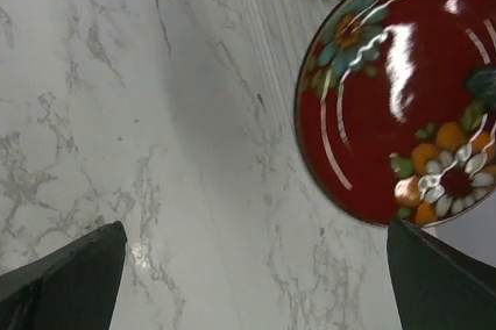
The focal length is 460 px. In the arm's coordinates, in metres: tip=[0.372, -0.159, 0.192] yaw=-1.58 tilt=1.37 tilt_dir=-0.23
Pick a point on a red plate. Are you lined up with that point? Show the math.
Red plate: at (397, 140)
Where the gripper would land if it went straight down: (25, 286)
Offset right in the image ≈ 0.140 m
Offset up in the image ≈ 0.088 m
Image right, in the arm's axes = (cos(yaw), sin(yaw)) = (cos(-1.58), sin(-1.58)) = (-0.009, -1.000)
Image up, in the arm's axes = (-sin(yaw), cos(yaw)) = (1.000, -0.009)
Move = offset right × image right + offset up × image up = 0.140 × (-0.009, -1.000) + 0.088 × (1.000, -0.009) = (0.087, -0.141) m
Target = tip + move = (0.372, -0.159) + (0.087, -0.141) = (0.459, -0.300) m
Length of the move = √(0.087² + (-0.141)²) = 0.166 m
Lined up (within 0.02 m)? 0.166 ≥ 0.02, so no
